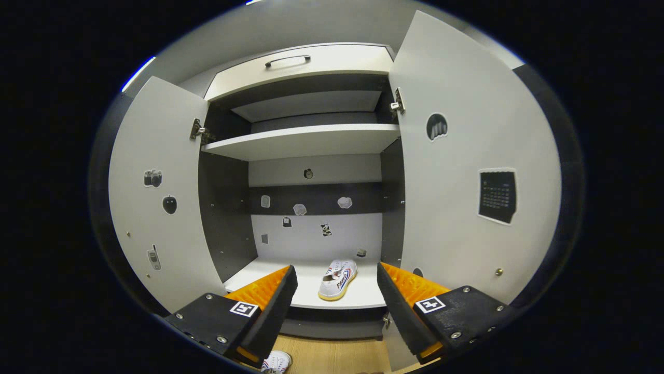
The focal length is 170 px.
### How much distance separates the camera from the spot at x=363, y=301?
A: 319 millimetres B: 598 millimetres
A

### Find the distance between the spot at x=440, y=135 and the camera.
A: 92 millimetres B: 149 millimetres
B

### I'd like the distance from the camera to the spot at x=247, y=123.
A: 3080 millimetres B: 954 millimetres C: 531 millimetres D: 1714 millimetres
C

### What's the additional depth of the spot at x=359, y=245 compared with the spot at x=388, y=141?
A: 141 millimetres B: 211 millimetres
B

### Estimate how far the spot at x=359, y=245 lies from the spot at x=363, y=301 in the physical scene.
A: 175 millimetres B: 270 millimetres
B

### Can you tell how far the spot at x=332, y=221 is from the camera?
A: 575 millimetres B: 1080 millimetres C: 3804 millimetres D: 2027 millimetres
A

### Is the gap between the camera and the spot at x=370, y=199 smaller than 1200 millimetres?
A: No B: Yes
B

